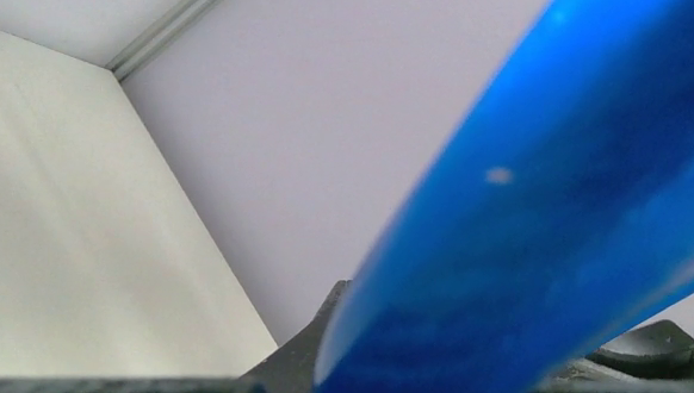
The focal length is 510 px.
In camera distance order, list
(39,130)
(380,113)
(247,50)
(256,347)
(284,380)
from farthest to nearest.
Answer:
(247,50), (380,113), (256,347), (39,130), (284,380)

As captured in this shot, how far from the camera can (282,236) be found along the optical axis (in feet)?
2.820

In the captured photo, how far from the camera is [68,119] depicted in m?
0.720

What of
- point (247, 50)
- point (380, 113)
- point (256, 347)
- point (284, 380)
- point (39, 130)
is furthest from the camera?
point (247, 50)

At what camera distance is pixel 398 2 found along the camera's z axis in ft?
2.666

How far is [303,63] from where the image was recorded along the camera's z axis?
2.805 ft

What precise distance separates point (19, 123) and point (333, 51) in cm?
44.2

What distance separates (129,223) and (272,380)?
66.7 cm

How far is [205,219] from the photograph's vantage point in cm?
89.1

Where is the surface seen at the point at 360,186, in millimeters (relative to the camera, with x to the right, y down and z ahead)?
(24, -15, 824)

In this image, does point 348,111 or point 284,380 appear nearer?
point 284,380

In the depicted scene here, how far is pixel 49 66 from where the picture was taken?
29.93 inches

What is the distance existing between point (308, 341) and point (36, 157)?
0.633 m

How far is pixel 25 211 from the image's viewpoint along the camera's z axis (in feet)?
1.825

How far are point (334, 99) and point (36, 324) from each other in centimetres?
52.3

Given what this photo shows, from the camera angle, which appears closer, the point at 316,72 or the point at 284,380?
the point at 284,380

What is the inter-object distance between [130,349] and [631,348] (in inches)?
19.68

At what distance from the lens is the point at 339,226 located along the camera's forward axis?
0.833 m

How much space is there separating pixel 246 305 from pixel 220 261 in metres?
0.081

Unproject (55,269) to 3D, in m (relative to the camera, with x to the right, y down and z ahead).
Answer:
(-0.297, 0.076, 0.540)

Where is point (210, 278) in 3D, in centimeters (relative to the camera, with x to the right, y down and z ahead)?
(-20.0, 12.1, 76.7)

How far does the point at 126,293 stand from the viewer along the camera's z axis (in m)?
0.604

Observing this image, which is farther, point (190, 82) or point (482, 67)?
point (190, 82)
